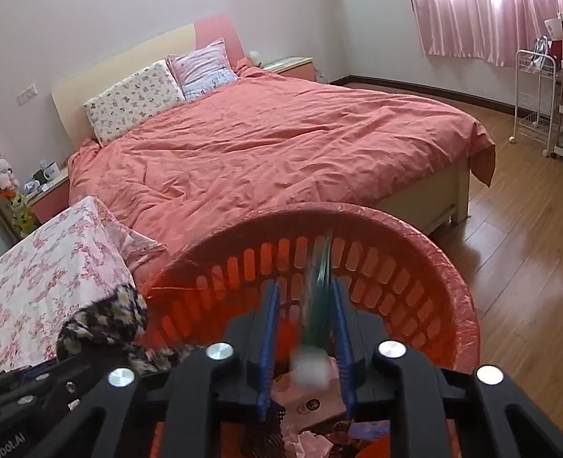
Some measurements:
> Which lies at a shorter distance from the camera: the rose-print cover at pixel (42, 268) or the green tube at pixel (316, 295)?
The green tube
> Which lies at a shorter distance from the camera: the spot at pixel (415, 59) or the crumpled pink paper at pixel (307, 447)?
The crumpled pink paper at pixel (307, 447)
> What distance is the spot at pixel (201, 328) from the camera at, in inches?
13 in
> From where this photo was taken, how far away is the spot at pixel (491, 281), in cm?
93 cm
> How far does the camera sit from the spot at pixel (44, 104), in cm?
178 cm
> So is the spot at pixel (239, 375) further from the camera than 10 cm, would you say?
No
